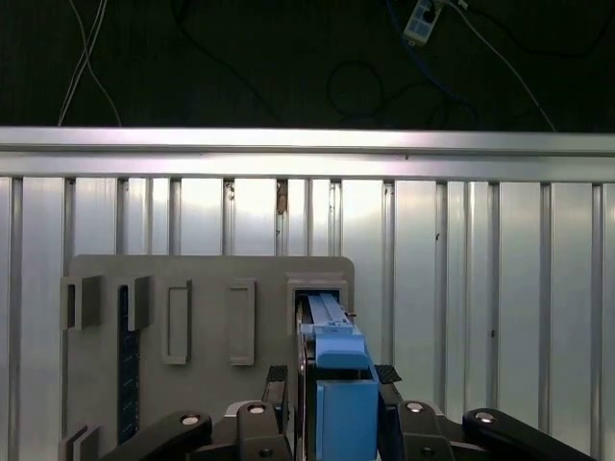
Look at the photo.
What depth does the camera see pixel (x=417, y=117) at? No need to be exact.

about 113 centimetres

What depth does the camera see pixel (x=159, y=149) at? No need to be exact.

about 29 centimetres

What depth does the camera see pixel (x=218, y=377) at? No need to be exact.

about 27 centimetres

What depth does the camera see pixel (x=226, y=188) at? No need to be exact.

about 29 centimetres

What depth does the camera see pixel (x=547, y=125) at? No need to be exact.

about 113 centimetres

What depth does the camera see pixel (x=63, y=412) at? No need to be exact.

about 28 centimetres

